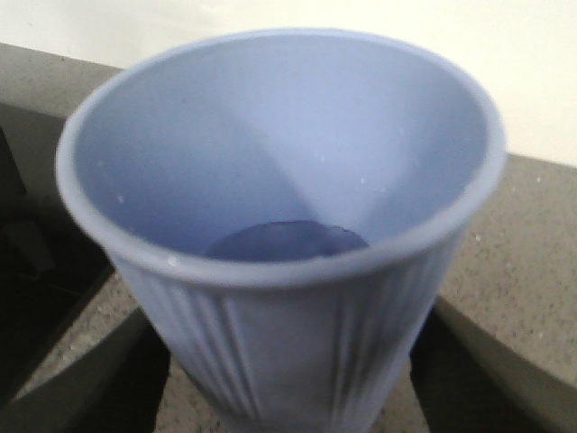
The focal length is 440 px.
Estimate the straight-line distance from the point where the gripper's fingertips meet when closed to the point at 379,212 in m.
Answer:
0.040

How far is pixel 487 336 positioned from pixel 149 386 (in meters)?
0.066

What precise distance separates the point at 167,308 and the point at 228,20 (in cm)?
35.8

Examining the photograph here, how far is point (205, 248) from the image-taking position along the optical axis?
0.428ft

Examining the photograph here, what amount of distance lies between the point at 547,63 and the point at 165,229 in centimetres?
32.4

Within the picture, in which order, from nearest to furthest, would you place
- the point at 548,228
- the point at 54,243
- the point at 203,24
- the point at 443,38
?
the point at 54,243
the point at 548,228
the point at 443,38
the point at 203,24

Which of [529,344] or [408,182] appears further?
[529,344]

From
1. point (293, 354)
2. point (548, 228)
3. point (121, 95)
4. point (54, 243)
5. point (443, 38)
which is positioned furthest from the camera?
point (443, 38)

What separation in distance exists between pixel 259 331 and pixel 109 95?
5.9 centimetres

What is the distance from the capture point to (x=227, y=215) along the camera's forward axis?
13.5cm

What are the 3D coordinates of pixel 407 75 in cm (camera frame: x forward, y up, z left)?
(10.9, 3.2, -2.8)

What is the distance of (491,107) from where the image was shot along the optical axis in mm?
86

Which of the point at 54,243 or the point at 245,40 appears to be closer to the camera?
the point at 245,40

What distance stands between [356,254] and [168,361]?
43mm

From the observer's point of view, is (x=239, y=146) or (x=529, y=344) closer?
(x=239, y=146)

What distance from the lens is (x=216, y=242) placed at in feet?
0.442

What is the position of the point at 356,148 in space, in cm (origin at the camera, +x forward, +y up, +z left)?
(12.6, 1.7, -1.9)

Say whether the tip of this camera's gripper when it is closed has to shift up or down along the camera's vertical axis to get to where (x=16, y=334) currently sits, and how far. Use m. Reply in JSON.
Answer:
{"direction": "down", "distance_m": 0.029}

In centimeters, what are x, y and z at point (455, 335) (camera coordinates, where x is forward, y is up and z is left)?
(8.7, -2.5, -3.2)

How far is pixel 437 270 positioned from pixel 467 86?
0.041 m

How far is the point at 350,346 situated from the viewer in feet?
0.252

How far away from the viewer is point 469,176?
0.275 feet

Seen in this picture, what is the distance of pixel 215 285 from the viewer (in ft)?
0.201

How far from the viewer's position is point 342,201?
0.137 meters

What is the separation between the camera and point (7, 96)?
389 mm

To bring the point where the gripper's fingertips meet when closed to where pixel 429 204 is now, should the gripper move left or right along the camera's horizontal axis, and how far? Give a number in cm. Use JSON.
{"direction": "right", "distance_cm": 3.1}

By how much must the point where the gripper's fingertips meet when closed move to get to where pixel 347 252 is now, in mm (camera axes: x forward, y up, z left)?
(21, 18, -17)
